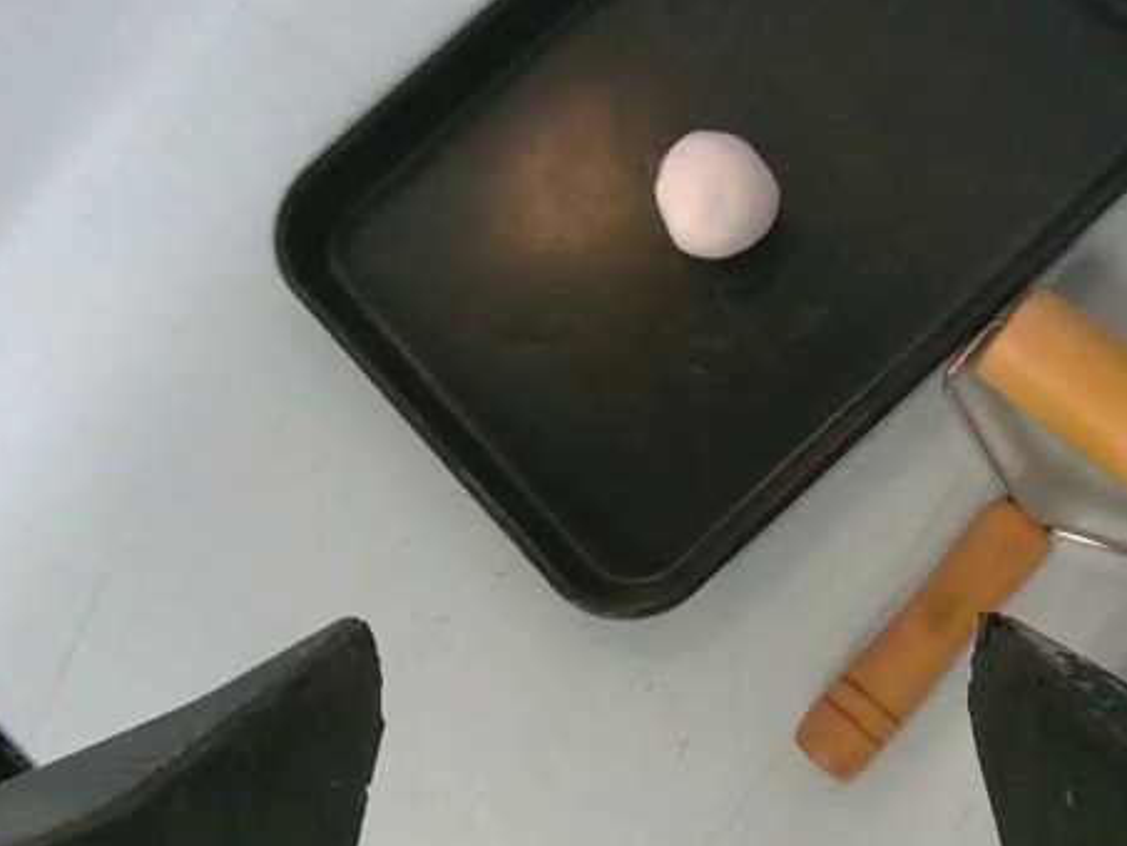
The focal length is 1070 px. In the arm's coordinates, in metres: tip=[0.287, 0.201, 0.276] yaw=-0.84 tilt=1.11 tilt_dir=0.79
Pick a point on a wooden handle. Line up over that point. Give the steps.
Wooden handle: pixel (884, 685)
Spot straight below the gripper: (767, 713)
Error right in the image ≈ 0.043 m
Error up in the image ≈ 0.009 m
Image right, in the arm's axes = (cos(yaw), sin(yaw)) = (cos(-0.84), sin(-0.84)) = (0.667, -0.745)
Image up, in the arm's axes = (-sin(yaw), cos(yaw)) = (0.745, 0.667)
Move = error right * image right + error up * image up = 0.043 * (0.667, -0.745) + 0.009 * (0.745, 0.667) = (0.035, -0.026) m
Target = tip + move = (0.287, 0.201) + (0.035, -0.026) = (0.322, 0.175) m
Distance to move = sqrt(0.035^2 + (-0.026)^2) = 0.044 m
Lined up before moving (within 0.02 m)? 0.044 >= 0.02, so no
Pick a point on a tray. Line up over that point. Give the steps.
Tray: pixel (959, 65)
Spot straight below the gripper: (767, 713)
Error right in the image ≈ 0.085 m
Error up in the image ≈ 0.262 m
Image right, in the arm's axes = (cos(yaw), sin(yaw)) = (cos(-0.84), sin(-0.84)) = (0.667, -0.745)
Image up, in the arm's axes = (-sin(yaw), cos(yaw)) = (0.745, 0.667)
Move = error right * image right + error up * image up = 0.085 * (0.667, -0.745) + 0.262 * (0.745, 0.667) = (0.252, 0.111) m
Target = tip + move = (0.287, 0.201) + (0.252, 0.111) = (0.539, 0.312) m
Distance to move = sqrt(0.252^2 + 0.111^2) = 0.275 m
Lined up before moving (within 0.02 m)? 0.275 >= 0.02, so no
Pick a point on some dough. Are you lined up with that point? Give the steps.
Dough: pixel (717, 190)
Spot straight below the gripper: (767, 713)
Error right in the image ≈ -0.013 m
Error up in the image ≈ 0.194 m
Image right, in the arm's axes = (cos(yaw), sin(yaw)) = (cos(-0.84), sin(-0.84)) = (0.667, -0.745)
Image up, in the arm's axes = (-sin(yaw), cos(yaw)) = (0.745, 0.667)
Move = error right * image right + error up * image up = -0.013 * (0.667, -0.745) + 0.194 * (0.745, 0.667) = (0.136, 0.139) m
Target = tip + move = (0.287, 0.201) + (0.136, 0.139) = (0.423, 0.340) m
Distance to move = sqrt(0.136^2 + 0.139^2) = 0.194 m
Lined up (within 0.02 m)? 0.194 >= 0.02, so no
